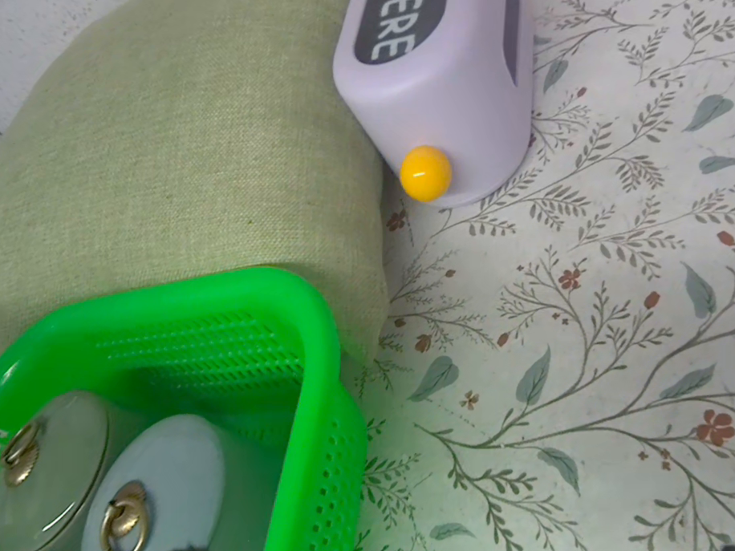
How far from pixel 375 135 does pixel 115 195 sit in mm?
160

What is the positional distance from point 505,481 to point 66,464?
0.739 feet

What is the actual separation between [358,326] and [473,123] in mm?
129

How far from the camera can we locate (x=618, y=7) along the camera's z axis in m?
0.386

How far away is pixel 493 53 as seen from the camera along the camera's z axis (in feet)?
0.994

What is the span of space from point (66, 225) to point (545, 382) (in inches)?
12.00

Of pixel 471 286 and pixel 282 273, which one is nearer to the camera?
pixel 282 273

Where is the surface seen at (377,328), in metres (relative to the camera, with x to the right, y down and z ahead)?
(0.008, 0.027, 0.296)

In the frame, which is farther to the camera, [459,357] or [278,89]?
[278,89]

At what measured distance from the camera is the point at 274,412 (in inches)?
14.41

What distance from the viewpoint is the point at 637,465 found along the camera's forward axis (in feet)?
0.775

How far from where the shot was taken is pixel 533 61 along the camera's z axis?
38.8cm

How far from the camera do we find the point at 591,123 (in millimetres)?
346

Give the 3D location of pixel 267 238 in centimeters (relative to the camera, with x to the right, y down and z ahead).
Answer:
(-5.1, -1.9, 30.8)

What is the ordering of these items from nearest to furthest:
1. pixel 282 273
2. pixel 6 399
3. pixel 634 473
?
pixel 634 473, pixel 282 273, pixel 6 399

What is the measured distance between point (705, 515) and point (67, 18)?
2.440ft

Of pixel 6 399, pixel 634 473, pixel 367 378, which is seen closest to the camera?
pixel 634 473

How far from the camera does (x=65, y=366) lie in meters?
0.393

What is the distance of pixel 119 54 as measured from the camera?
0.435m

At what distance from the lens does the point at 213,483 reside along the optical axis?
251 mm

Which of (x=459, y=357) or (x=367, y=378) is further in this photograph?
(x=367, y=378)

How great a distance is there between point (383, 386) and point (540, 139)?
193 millimetres

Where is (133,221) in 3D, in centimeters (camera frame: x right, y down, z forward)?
(-13.3, -2.9, 34.7)
